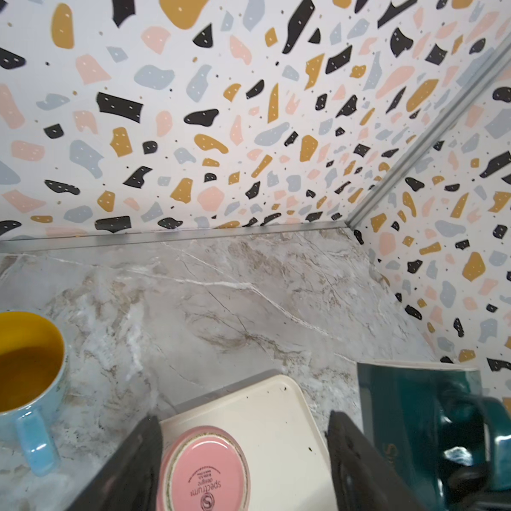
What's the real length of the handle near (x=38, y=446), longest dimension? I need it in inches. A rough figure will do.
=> 2 in.
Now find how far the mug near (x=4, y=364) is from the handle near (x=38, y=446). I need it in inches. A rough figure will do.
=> 5 in.
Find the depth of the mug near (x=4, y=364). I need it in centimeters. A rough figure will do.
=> 31 cm.
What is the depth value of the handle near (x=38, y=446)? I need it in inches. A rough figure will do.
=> 9 in.
